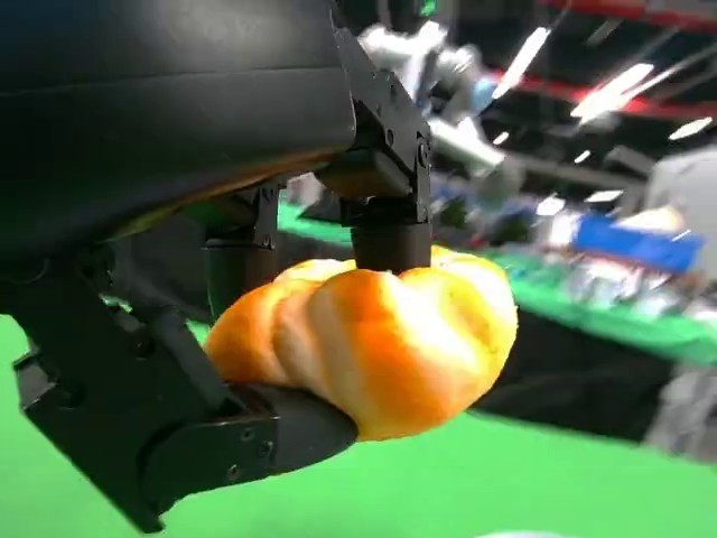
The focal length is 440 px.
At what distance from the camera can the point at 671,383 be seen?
76.3 cm

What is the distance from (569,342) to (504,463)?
1.588 feet

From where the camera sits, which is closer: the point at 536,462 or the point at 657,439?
the point at 536,462

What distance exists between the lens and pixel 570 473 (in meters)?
0.36

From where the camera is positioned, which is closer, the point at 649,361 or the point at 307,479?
the point at 307,479

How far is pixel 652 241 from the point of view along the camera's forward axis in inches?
31.22

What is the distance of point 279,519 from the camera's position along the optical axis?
241mm

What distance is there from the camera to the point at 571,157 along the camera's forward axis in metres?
3.86

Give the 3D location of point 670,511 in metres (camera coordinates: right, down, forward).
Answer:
(0.232, 0.183, 0.331)

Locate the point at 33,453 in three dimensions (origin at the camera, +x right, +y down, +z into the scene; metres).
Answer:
(-0.190, 0.105, 0.250)

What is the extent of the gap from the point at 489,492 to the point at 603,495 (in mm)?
100

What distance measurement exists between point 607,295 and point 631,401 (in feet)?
0.63

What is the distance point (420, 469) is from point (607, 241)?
0.68 metres

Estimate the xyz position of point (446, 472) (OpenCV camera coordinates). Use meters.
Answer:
(0.060, 0.149, 0.324)

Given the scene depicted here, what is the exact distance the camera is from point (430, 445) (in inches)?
14.14

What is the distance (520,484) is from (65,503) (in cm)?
29.1

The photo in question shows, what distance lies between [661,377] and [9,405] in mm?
896

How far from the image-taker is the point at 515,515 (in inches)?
11.35

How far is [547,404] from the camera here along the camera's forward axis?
30.41 inches

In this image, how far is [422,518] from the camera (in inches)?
10.49
